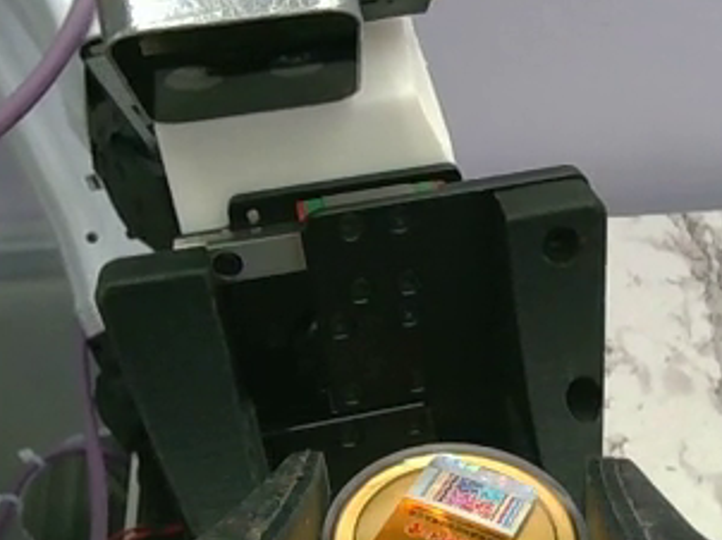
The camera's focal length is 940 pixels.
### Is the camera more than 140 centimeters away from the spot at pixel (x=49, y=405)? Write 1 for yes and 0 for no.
0

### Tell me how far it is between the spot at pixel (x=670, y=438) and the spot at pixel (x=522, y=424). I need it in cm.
They're about 43.5 centimeters apart.

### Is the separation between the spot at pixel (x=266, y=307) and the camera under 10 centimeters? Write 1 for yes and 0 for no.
0

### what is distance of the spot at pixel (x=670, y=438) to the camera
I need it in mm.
It's roughly 591 millimeters from the lens.

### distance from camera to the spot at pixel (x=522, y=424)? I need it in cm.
It's 19.7 centimeters away.

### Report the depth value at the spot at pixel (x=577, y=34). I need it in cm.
It's roughly 73.2 centimeters from the lens.

